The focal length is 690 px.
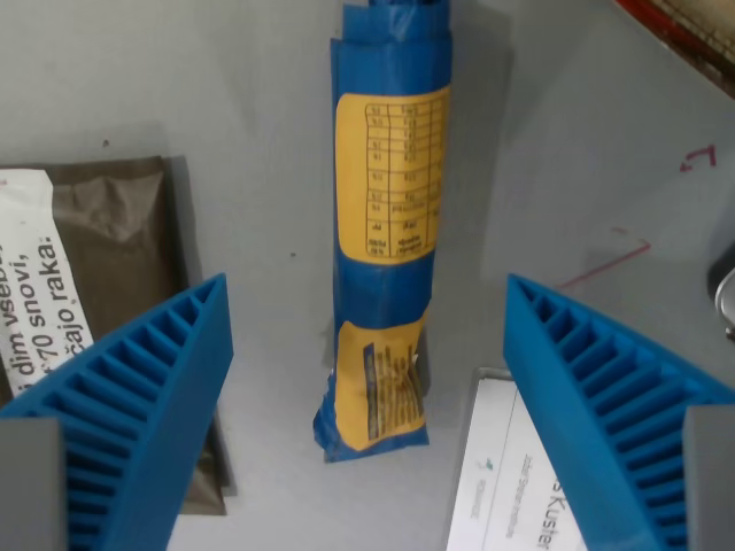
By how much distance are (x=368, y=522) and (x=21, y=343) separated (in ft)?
0.50

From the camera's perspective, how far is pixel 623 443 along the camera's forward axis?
0.10m

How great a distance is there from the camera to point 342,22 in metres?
0.20

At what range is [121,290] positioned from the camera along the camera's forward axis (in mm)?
244

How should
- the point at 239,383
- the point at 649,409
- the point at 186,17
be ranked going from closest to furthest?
the point at 649,409 < the point at 186,17 < the point at 239,383

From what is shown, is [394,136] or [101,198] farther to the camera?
[101,198]

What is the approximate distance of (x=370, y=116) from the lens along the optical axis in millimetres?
194

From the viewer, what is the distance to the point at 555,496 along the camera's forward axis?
0.917 feet

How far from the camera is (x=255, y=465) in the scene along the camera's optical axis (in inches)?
11.04

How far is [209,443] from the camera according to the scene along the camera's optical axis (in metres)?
0.27

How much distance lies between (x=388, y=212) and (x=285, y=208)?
0.165 feet

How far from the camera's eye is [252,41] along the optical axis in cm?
21.7

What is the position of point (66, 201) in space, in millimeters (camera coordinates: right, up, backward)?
(-102, 27, -234)

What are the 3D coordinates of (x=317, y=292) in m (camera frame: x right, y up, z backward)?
(-0.019, -0.003, -0.250)

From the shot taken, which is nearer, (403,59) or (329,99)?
(403,59)

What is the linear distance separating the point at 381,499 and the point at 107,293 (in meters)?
0.14

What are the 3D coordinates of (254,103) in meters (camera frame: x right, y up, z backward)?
(-0.038, 0.058, -0.225)

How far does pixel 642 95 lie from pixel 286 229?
0.12 m

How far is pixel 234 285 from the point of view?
0.25 m

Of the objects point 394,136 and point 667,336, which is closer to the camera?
point 394,136

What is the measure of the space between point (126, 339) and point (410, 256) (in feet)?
0.35

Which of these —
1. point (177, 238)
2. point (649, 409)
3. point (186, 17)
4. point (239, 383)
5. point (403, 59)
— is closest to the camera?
point (649, 409)

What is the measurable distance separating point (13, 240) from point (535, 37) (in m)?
0.19
